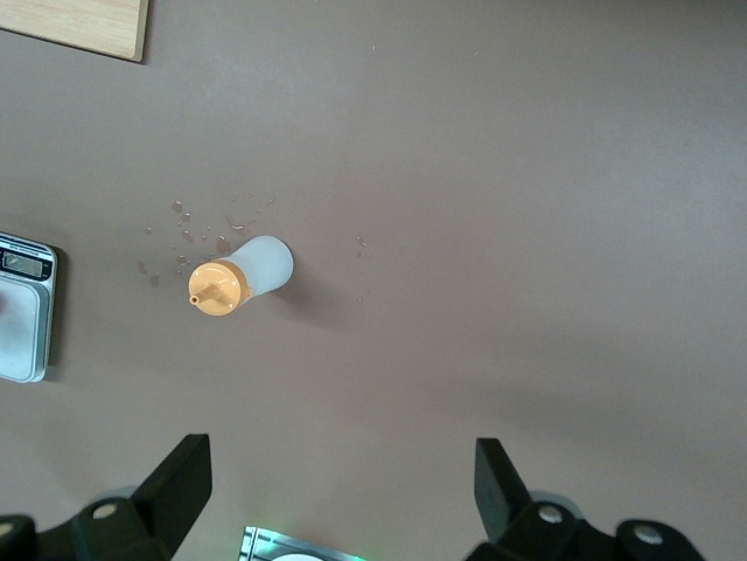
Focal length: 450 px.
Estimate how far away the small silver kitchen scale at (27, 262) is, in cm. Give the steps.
Actual size ≈ 19.8 cm
Edges: (28, 240), (28, 381)
Size in the image = 381 - 240 = 141 px
Depth = focal length * actual size / size in the image = 450 * 19.8 / 141 = 63.2 cm
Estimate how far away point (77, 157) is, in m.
0.590
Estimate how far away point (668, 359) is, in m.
0.569
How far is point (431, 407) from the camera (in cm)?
61.4
